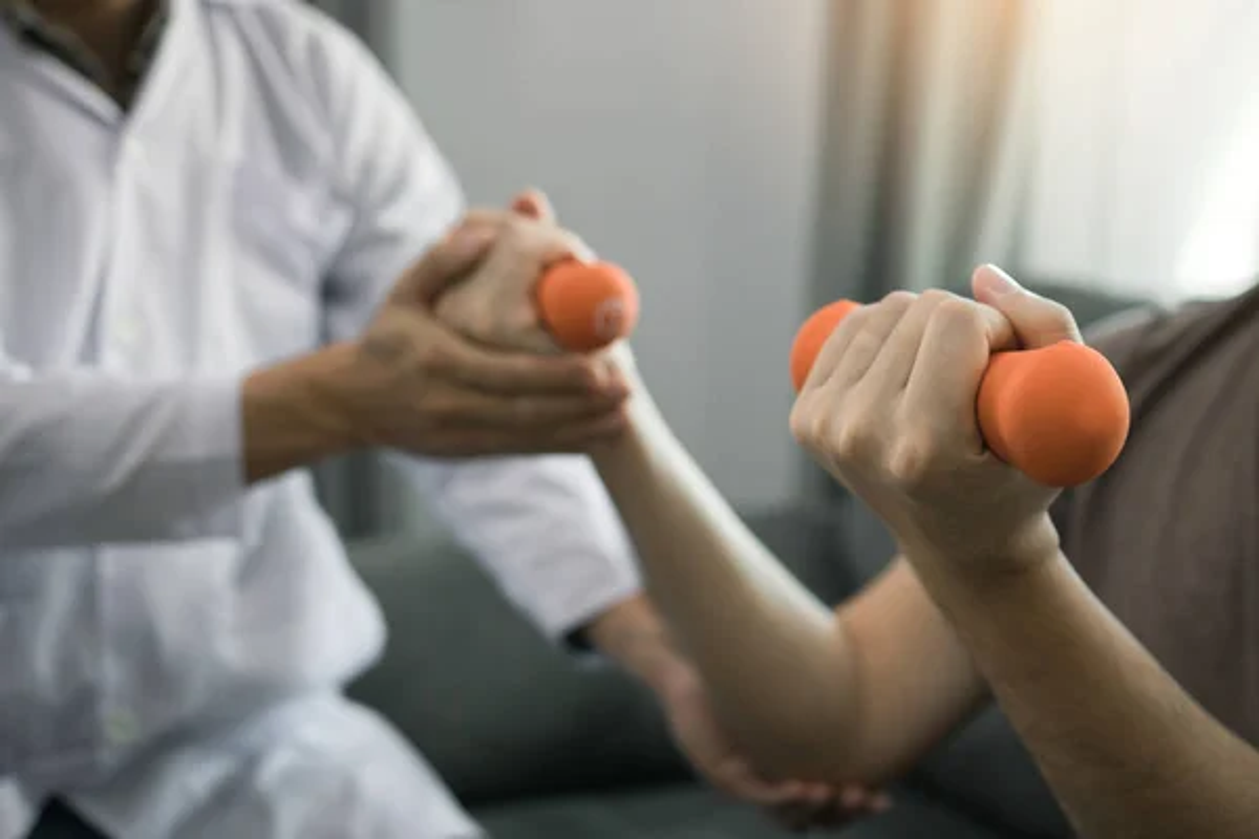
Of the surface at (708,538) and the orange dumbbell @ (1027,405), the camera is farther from the surface at (708,538).
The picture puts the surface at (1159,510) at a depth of 128.9 cm.
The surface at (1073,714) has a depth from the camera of 112.3 cm.
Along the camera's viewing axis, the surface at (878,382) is 105.0 cm out.
